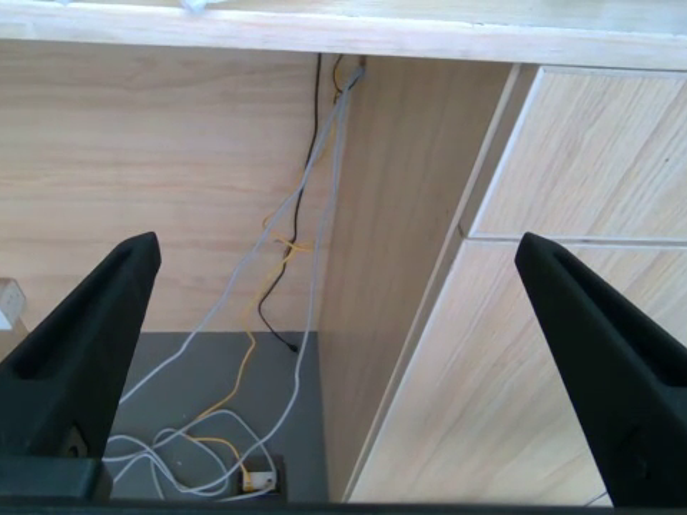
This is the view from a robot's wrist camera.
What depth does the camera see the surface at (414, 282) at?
44.8 centimetres.

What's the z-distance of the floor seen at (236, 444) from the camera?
98.0 centimetres.

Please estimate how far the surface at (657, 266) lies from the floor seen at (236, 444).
83.8 centimetres.

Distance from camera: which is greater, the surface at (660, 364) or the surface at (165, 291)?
The surface at (165, 291).

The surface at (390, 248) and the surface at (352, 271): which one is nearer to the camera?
The surface at (390, 248).

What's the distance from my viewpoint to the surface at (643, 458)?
8.7 centimetres.

